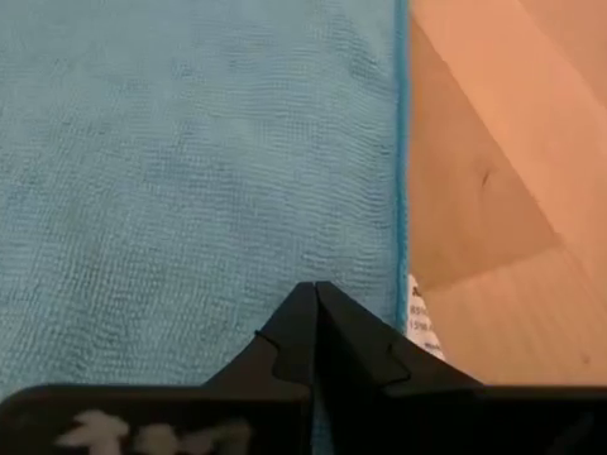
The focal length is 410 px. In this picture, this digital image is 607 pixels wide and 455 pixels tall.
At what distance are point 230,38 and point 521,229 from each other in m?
0.108

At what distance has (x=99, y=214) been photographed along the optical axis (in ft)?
0.352

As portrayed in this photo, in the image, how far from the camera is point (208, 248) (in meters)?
0.108

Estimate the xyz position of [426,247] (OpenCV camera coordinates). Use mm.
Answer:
(33, 5, 115)

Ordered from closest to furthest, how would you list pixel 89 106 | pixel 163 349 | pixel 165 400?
pixel 165 400
pixel 163 349
pixel 89 106

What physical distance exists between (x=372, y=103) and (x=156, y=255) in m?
0.080

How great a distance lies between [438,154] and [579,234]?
0.045 m

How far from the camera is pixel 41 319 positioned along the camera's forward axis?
95mm

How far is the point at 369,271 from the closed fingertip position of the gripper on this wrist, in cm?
1.7

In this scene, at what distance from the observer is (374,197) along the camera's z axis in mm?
119

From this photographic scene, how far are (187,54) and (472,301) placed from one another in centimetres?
11.3

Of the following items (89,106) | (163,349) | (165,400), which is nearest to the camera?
(165,400)

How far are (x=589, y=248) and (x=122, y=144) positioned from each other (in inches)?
5.36

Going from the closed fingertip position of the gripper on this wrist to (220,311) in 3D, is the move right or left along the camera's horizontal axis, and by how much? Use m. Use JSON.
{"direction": "left", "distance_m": 0.023}

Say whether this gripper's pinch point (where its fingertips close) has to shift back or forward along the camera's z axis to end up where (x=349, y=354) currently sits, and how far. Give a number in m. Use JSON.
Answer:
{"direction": "back", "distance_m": 0.038}

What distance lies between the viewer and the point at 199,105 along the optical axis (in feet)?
0.405

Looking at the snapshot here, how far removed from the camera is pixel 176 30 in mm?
134

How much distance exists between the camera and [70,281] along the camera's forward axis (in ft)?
0.327

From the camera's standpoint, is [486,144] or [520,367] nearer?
[520,367]

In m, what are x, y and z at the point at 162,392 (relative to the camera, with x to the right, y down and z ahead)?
(-0.012, 0.014, 0.034)

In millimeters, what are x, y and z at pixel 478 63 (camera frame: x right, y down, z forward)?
(59, -55, 142)

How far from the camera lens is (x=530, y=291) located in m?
0.114

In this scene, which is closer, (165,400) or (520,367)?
(165,400)

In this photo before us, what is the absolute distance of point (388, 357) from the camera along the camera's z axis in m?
0.067

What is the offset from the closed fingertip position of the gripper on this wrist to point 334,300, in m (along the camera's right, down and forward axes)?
(0.005, -0.002, -0.016)

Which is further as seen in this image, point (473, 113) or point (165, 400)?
point (473, 113)

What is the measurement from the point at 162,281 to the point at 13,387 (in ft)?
0.135
